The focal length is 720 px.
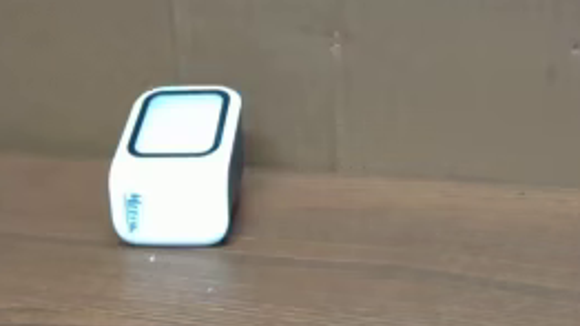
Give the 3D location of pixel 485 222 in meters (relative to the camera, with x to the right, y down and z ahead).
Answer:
(0.149, 0.046, 0.546)

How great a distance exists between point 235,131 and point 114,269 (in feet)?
0.448

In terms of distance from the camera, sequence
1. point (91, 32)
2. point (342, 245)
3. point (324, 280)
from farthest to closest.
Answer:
point (91, 32)
point (342, 245)
point (324, 280)

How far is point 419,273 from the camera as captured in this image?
19.00 inches

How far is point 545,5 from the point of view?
55.0 cm

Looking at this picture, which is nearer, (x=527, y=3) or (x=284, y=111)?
(x=527, y=3)

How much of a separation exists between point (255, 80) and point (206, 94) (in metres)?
0.073

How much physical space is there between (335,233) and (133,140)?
0.169 meters

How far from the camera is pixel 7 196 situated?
0.639 metres

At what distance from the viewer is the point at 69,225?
580 millimetres

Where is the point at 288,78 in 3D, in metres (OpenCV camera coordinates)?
(-0.001, -0.073, 0.635)

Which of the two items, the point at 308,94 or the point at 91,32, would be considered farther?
the point at 91,32

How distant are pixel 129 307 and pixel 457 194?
0.933 ft

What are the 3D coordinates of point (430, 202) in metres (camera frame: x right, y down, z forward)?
(0.114, 0.033, 0.584)

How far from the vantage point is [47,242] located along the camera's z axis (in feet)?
1.812

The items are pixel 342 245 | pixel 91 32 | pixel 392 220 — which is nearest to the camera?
pixel 342 245

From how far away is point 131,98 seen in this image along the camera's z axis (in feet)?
2.271

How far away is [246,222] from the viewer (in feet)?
1.860

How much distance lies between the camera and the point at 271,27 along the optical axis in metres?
0.623

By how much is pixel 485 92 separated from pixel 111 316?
1.118 ft

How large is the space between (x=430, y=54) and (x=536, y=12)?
8.7 centimetres

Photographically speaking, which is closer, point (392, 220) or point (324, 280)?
point (324, 280)

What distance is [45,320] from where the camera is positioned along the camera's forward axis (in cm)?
45.4
